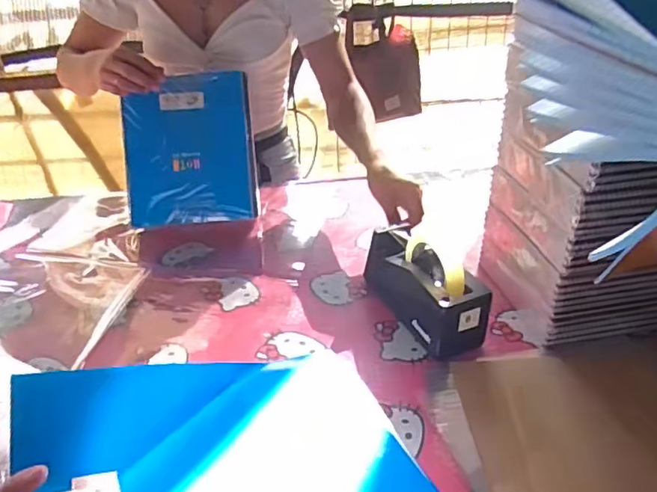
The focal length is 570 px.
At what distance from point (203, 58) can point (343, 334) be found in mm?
591

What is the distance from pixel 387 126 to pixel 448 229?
3.354ft

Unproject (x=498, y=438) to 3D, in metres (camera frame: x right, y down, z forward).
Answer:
(0.186, 0.211, 0.623)

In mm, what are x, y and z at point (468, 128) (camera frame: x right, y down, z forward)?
(450, -375, 1823)

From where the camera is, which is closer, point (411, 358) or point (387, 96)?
point (411, 358)

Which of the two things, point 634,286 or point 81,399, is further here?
point 634,286

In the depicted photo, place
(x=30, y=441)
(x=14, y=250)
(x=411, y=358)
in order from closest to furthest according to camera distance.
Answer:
(x=30, y=441), (x=411, y=358), (x=14, y=250)

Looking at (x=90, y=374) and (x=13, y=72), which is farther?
(x=13, y=72)

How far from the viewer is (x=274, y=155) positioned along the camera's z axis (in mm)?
1187

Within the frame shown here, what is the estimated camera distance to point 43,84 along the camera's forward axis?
1.561m

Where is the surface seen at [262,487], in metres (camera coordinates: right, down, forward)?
(-0.044, 0.159, 0.374)

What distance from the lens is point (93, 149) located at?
1.684 m

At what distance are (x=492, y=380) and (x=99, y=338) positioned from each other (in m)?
0.518

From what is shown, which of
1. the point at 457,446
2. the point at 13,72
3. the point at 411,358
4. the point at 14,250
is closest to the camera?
the point at 457,446

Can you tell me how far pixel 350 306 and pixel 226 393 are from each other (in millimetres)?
406

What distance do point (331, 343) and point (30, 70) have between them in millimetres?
1284

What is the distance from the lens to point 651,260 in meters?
0.620

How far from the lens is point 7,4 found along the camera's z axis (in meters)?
1.511

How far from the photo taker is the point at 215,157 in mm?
975

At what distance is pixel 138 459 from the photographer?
0.372 meters

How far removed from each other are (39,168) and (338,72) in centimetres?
103.7

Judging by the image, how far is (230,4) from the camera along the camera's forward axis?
1006mm

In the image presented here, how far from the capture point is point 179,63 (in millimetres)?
1052
